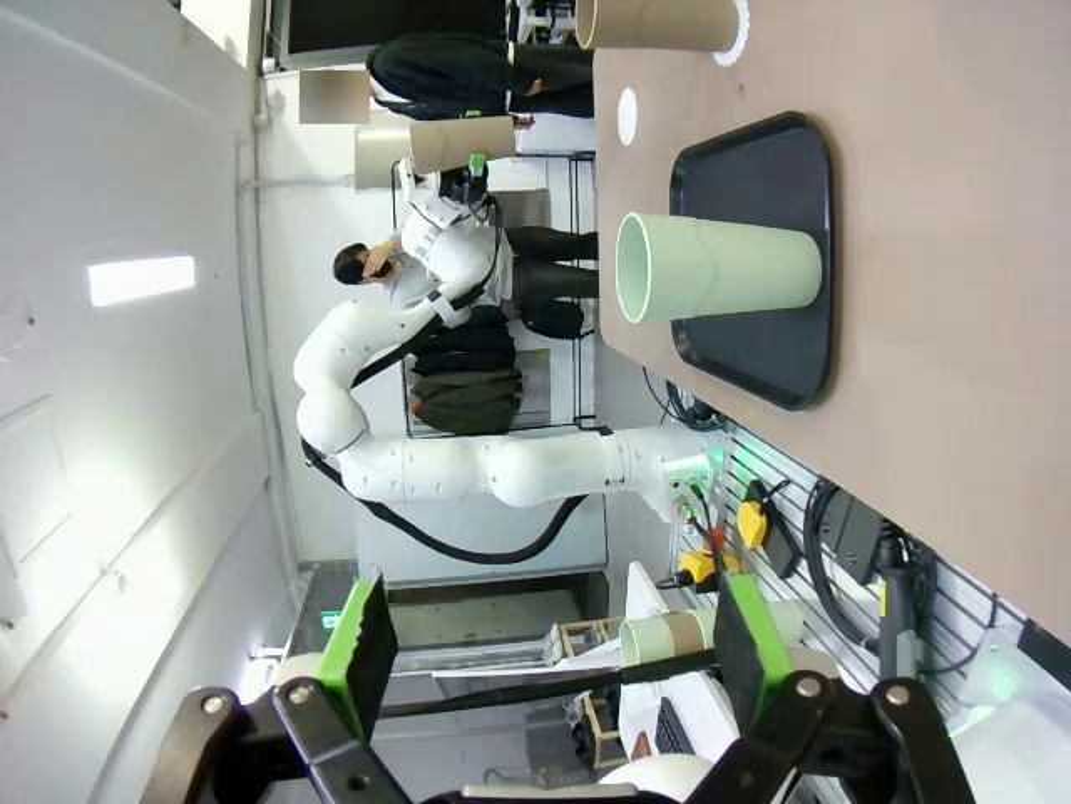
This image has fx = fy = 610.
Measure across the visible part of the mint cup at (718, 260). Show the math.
Actual span ≈ 7.3 cm
Edge pixels: (718, 221), (718, 314)
Span in pixels = 314 − 221 = 93 px
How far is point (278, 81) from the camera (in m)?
4.16
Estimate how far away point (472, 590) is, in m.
5.26
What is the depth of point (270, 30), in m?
4.25
